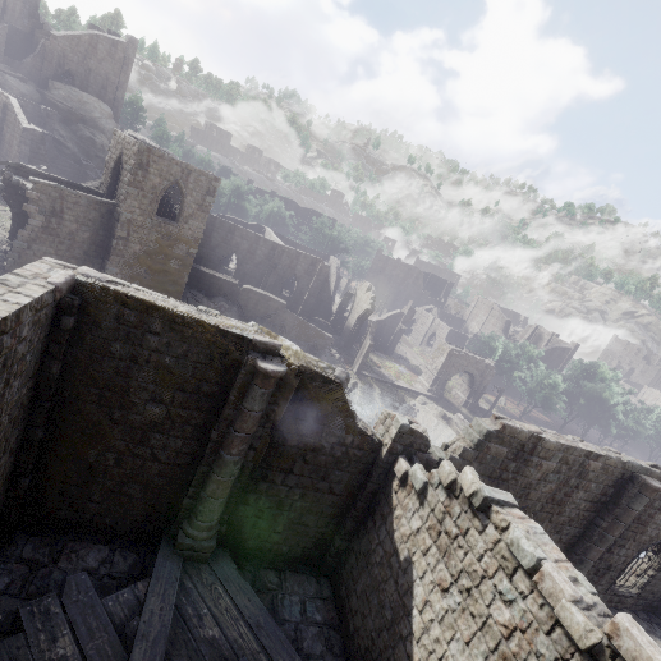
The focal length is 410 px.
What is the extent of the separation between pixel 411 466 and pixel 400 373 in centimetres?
3781

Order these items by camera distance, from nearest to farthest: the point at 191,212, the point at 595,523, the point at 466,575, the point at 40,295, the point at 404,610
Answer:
the point at 40,295 < the point at 466,575 < the point at 404,610 < the point at 595,523 < the point at 191,212

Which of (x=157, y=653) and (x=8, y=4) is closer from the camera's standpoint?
(x=157, y=653)

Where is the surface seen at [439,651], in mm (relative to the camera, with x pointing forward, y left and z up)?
(7885, -2203, -6497)

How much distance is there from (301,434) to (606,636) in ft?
24.7

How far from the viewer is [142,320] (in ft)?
30.1

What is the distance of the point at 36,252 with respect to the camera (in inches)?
1110

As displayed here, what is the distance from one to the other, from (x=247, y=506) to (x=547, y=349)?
76.9 meters

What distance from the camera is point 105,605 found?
8.67 m

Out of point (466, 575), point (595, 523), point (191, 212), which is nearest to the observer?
point (466, 575)

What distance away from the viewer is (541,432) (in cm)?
1302

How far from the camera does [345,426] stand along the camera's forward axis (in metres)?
11.4

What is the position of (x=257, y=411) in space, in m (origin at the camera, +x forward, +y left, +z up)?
(9.89, 1.75, -1.98)

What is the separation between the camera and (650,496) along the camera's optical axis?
14.3 m

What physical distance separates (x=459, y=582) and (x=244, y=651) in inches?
212

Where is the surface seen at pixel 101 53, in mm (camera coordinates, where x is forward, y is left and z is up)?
(59600, 31561, 38187)

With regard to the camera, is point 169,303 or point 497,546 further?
point 169,303

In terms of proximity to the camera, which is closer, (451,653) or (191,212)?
(451,653)

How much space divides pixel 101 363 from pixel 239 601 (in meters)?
6.94

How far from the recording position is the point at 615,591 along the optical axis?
56.5 ft

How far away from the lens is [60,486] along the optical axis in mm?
10209

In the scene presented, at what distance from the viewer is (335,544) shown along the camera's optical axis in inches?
482

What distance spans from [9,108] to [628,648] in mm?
54922
